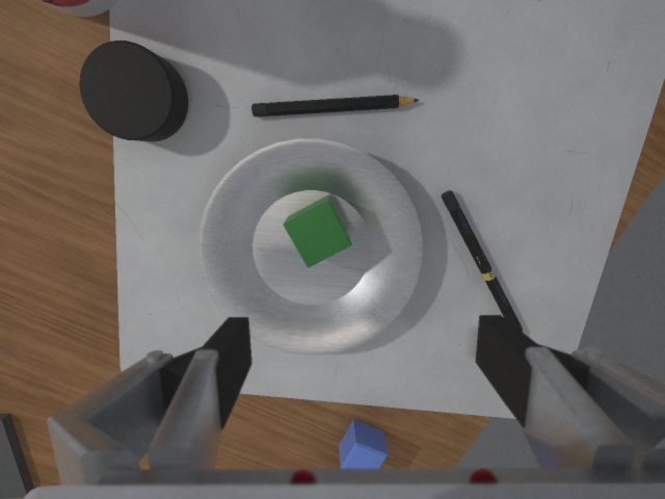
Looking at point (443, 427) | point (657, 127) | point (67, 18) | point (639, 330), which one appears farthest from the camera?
point (639, 330)

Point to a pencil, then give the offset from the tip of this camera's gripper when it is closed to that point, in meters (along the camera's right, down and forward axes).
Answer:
(479, 258), offset (0.088, -0.030, 0.102)

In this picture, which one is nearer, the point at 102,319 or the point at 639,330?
the point at 102,319

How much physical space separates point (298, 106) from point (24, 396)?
0.299m

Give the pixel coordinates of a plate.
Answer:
[273,268]

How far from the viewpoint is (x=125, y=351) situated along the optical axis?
267 mm

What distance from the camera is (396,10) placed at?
8.43 inches

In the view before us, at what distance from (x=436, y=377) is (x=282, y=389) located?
12.0 cm

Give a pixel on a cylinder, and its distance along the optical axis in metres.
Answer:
(133, 92), 0.201 metres

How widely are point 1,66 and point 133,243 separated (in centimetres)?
12.8

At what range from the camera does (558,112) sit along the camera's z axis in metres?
0.230

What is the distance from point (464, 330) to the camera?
268 mm

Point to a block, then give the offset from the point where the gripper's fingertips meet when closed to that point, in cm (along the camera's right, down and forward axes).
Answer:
[317, 231], offset (-2.1, -4.7, 6.8)

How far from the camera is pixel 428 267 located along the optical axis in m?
0.255

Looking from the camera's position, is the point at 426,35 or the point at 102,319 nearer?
the point at 426,35

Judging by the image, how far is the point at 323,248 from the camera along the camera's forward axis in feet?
0.704

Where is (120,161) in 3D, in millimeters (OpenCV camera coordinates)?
(-138, -57, 233)

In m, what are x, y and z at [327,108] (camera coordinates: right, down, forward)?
(-0.003, -0.086, 0.220)

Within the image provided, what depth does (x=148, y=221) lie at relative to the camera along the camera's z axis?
0.243 meters

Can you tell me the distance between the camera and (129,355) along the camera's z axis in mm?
268

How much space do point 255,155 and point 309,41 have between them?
77mm
